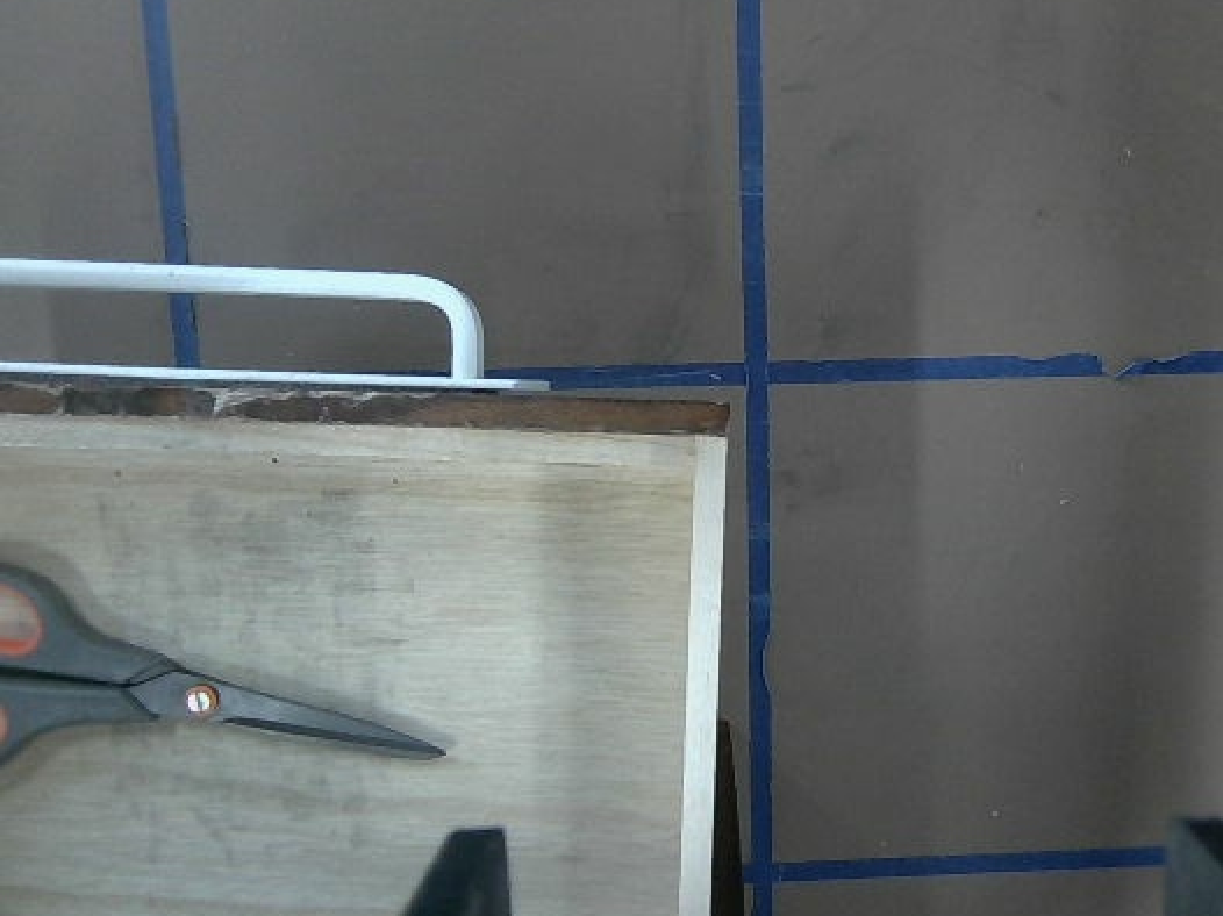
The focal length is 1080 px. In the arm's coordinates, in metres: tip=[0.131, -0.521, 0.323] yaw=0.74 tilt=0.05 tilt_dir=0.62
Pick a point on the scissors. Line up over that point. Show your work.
Scissors: at (70, 675)
Going straight down, the gripper lands at: (748, 503)
Offset right in the image ≈ -0.228 m
Offset up in the image ≈ -0.029 m
Image right, in the arm's axes = (cos(yaw), sin(yaw)) = (cos(0.74), sin(0.74)) = (0.738, 0.674)
Image up, in the arm's axes = (-sin(yaw), cos(yaw)) = (-0.674, 0.738)
Move = offset right · image right + offset up · image up = -0.228 · (0.738, 0.674) + (-0.029) · (-0.674, 0.738) = (-0.149, -0.175) m
Goal = tip + move = (0.131, -0.521) + (-0.149, -0.175) = (-0.018, -0.696) m
Distance to move = √((-0.149)² + (-0.175)²) = 0.230 m
Lined up before moving (within 0.02 m)? 0.230 ≥ 0.02, so no
